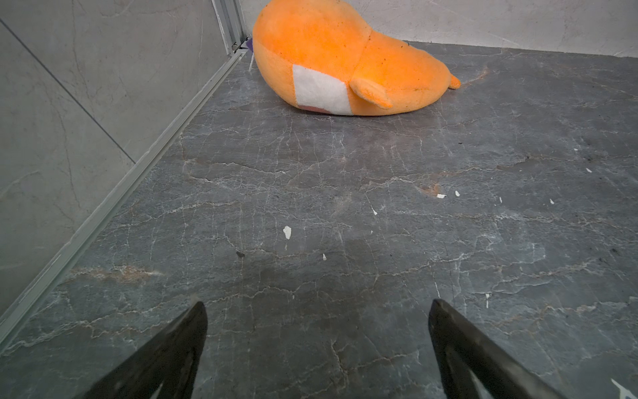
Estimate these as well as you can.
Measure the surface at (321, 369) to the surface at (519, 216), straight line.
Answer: Approximately 181 millimetres.
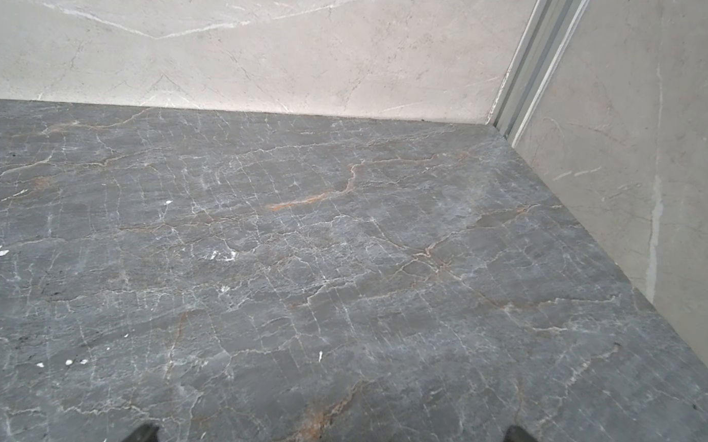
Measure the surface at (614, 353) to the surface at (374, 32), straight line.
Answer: Approximately 367 millimetres.
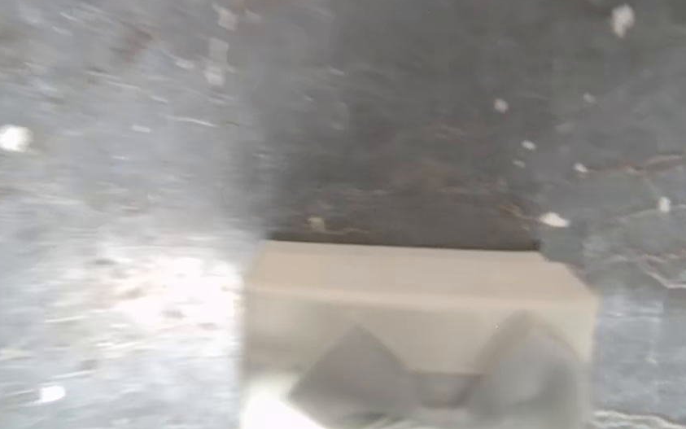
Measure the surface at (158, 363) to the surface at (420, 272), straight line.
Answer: Approximately 80 millimetres.
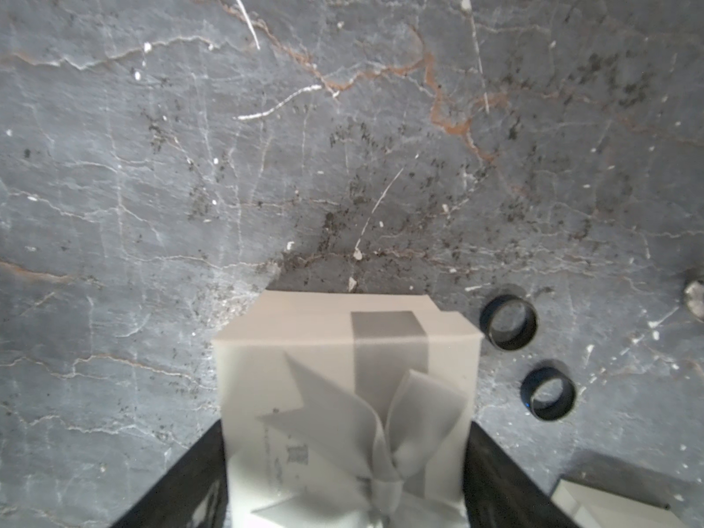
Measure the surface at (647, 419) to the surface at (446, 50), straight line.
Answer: Approximately 193 millimetres.
